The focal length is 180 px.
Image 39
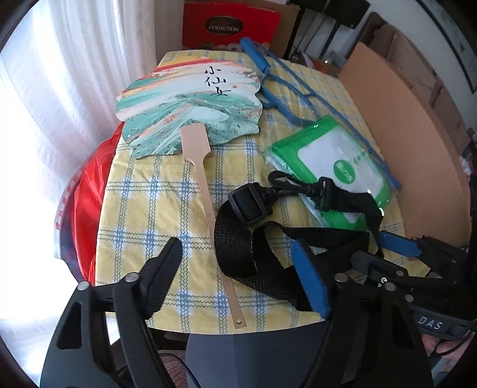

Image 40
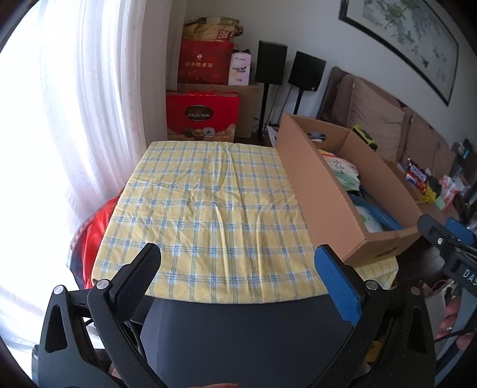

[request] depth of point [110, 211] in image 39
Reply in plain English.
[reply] Its depth is about 14 centimetres.
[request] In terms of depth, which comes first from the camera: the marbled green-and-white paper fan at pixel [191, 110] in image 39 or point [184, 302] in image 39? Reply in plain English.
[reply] Point [184, 302] in image 39.
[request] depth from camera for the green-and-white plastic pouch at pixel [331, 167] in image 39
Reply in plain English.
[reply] Around 17 centimetres.
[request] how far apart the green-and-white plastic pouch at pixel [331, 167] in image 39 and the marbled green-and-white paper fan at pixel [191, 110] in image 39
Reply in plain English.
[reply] Roughly 16 centimetres in a straight line.
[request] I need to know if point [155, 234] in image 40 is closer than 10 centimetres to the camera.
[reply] No.
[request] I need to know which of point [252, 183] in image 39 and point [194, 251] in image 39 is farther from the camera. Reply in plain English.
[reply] It's point [252, 183] in image 39.
